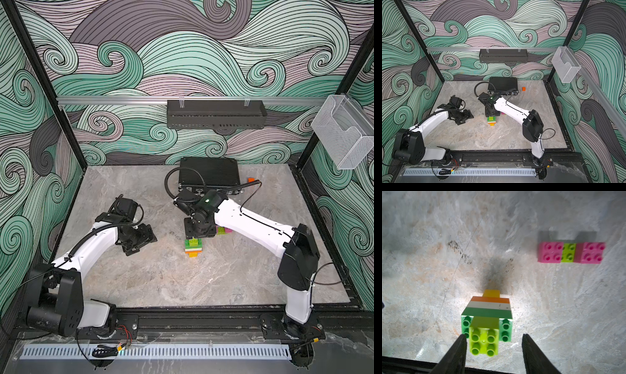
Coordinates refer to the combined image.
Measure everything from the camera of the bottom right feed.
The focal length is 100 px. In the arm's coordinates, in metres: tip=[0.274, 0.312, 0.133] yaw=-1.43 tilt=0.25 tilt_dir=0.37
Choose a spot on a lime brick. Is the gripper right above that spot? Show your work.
Lime brick: at (484, 341)
Where the gripper would land: (494, 330)
Error right in the picture: about -0.011 m
Error up in the picture: about -0.014 m
Picture right, in the arm's axes = (cos(yaw), sin(yaw)) = (cos(-1.43), sin(-1.43)) = (0.140, -0.990)
Picture up, in the arm's axes = (-sin(yaw), cos(yaw)) = (0.990, 0.140)
Move = error right * picture right + error up * picture up = -0.011 * (0.140, -0.990) + (-0.014) * (0.990, 0.140) = (-0.015, 0.009) m
Goal = tip + move = (0.274, 0.312) + (-0.015, 0.009) = (0.259, 0.321) m
Distance to move = sqrt((-0.015)^2 + 0.009^2) = 0.017 m
Lined up (within 0.02 m)? 0.017 < 0.02, so yes
